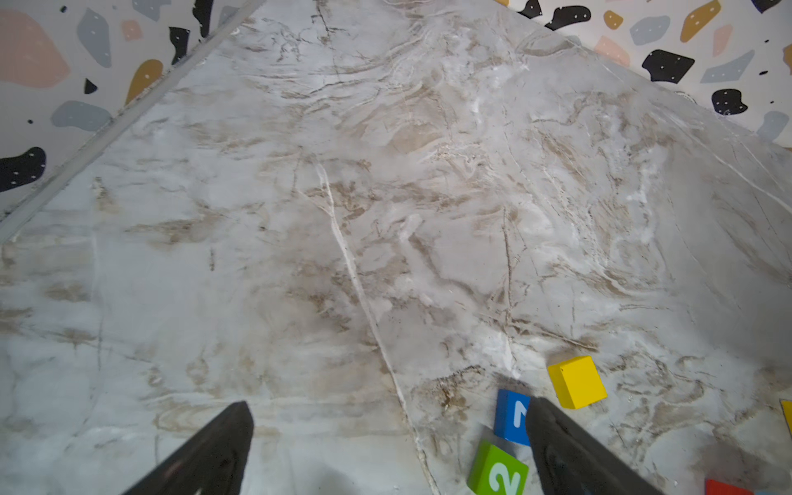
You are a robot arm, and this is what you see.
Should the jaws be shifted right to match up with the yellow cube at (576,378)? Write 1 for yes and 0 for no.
1

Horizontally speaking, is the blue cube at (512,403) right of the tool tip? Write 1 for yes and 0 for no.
1

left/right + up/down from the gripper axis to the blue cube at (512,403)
right: 0.088 m, then down: 0.087 m

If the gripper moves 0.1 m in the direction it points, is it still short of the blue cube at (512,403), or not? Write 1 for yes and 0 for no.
0

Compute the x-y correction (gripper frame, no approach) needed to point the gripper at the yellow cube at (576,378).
right: 0.142 m, then down: 0.083 m

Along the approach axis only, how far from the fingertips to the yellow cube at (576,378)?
0.089 m

